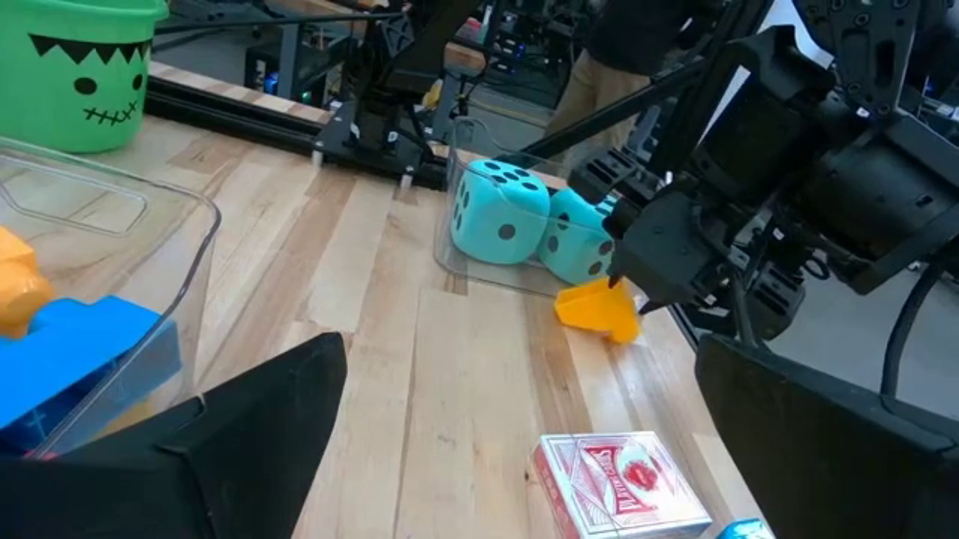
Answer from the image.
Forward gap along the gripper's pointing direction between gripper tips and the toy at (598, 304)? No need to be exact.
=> approximately 30 centimeters
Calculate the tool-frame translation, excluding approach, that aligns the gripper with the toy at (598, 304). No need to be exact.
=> right: 9 centimeters, down: 12 centimeters
